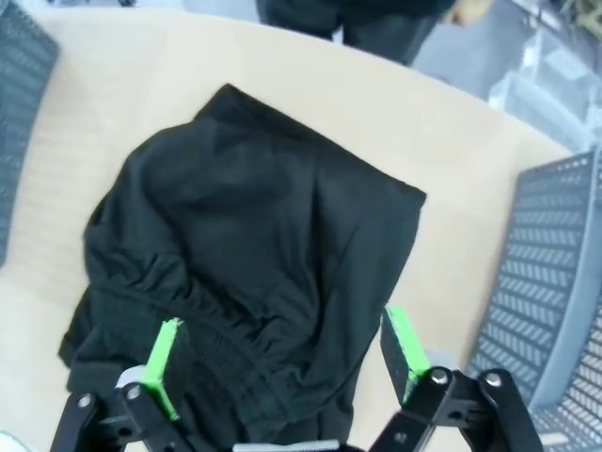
What's the camera depth reading for the plain black folded cloth garment seen at column 254, row 235?
Answer:
8.1 inches
What's the camera depth reading for point column 546, row 388?
Answer:
13.4 inches
What's the camera depth reading for point column 236, row 25?
Answer:
11.9 inches
What's the camera depth reading for point column 395, row 233?
Answer:
7.5 inches
